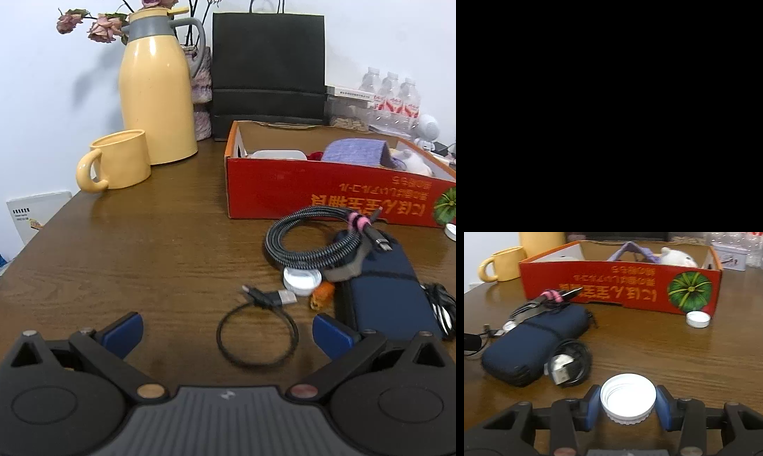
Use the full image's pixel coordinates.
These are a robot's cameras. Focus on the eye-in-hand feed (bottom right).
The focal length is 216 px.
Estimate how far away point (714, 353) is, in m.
0.222
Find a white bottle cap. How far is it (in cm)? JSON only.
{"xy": [628, 398], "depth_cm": 13.7}
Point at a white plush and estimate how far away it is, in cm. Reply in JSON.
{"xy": [677, 257], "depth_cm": 31.2}
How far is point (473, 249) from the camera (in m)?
0.933
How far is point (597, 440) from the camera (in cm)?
14.0
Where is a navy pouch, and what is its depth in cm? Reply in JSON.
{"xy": [534, 344], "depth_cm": 19.8}
